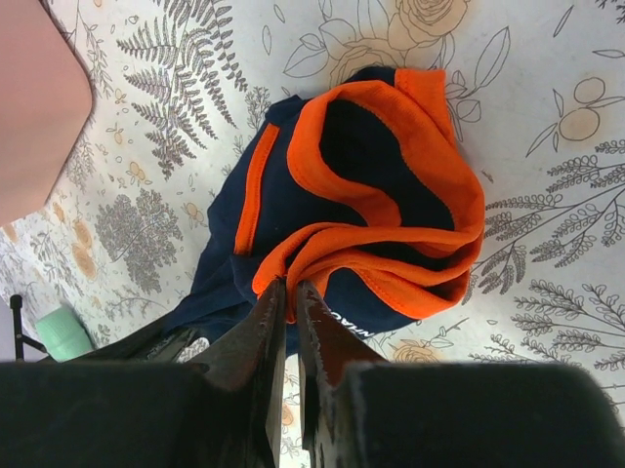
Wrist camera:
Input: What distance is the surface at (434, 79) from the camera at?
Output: 157 mm
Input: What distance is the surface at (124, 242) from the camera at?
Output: 356 mm
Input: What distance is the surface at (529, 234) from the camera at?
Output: 168 mm
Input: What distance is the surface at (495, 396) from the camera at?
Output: 33 mm
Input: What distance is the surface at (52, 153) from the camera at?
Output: 313 mm
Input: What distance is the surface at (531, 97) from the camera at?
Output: 149 mm
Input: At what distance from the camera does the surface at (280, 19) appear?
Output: 189 mm
